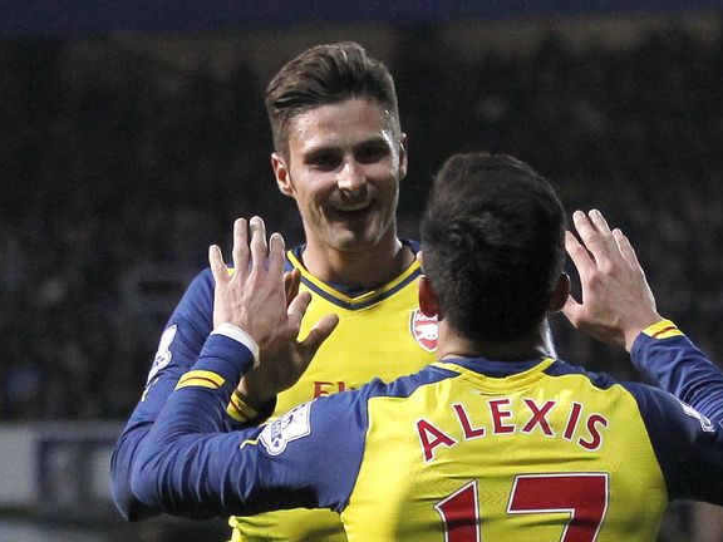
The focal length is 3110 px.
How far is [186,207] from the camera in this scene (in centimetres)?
3431

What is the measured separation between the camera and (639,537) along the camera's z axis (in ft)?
17.0

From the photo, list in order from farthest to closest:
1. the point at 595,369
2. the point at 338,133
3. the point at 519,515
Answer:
the point at 595,369 → the point at 338,133 → the point at 519,515

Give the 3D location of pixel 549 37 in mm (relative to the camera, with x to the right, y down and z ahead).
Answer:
(2134, -2662, 35289)

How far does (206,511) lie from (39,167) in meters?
30.5

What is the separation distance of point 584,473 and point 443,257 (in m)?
0.43

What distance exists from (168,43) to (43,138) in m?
2.03

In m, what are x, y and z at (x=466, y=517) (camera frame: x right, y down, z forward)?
(0.17, 0.40, 5.00)

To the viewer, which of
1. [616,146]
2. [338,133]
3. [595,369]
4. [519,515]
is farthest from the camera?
[616,146]

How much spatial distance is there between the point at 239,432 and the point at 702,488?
2.61 ft

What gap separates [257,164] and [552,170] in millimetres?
3431

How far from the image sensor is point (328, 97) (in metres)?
7.30

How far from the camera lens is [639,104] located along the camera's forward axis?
34840 mm

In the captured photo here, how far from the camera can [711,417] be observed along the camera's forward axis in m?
5.44

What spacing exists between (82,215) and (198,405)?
29196 mm

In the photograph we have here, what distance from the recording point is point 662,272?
31.0 m

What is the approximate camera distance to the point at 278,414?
7077 millimetres

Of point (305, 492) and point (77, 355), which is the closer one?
point (305, 492)

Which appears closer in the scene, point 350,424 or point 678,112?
point 350,424

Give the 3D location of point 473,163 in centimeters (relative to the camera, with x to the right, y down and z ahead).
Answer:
(19, -18, 530)

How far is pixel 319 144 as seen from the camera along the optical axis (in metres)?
7.22

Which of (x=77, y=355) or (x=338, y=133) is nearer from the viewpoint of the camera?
(x=338, y=133)

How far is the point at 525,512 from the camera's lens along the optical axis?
5.01m
